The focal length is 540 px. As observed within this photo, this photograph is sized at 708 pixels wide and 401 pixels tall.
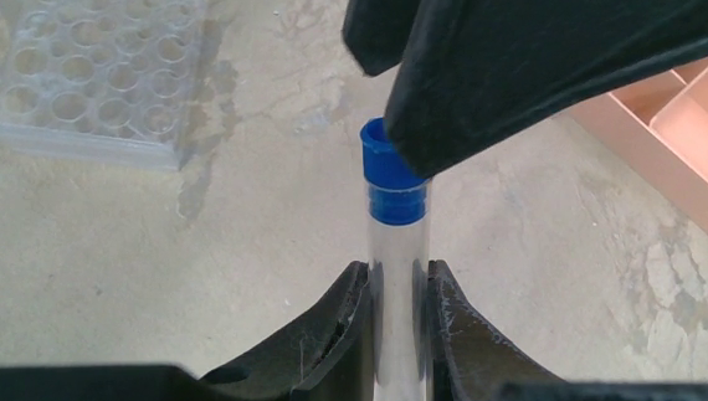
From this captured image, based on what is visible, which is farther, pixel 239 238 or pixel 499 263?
pixel 499 263

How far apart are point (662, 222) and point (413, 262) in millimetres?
322

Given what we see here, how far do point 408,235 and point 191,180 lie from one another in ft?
0.728

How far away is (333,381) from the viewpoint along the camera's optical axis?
7.3 centimetres

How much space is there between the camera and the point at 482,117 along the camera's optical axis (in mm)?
80

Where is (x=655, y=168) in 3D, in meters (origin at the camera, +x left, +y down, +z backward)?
(-0.206, -0.022, -0.340)

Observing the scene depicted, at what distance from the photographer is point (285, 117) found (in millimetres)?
317

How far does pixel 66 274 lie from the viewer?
11.08 inches

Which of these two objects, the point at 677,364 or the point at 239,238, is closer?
the point at 239,238

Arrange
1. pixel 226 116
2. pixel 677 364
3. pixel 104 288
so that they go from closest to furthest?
1. pixel 104 288
2. pixel 226 116
3. pixel 677 364

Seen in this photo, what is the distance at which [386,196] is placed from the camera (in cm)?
9.5

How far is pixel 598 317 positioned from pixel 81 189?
0.309 meters

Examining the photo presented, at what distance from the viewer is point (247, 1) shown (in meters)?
0.326

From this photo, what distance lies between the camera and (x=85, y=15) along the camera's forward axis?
306mm

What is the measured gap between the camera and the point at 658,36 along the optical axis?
0.072 meters

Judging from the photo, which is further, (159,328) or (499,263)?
(499,263)

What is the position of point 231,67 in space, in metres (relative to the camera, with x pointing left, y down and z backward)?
(0.069, -0.077, -0.317)

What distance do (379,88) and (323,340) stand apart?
25.9 cm

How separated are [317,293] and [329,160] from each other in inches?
3.00

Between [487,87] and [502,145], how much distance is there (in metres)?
0.277

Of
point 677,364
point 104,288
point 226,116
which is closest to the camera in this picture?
point 104,288

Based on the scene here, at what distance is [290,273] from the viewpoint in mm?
301

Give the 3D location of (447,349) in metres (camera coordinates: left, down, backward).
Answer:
(-0.015, 0.023, -0.083)
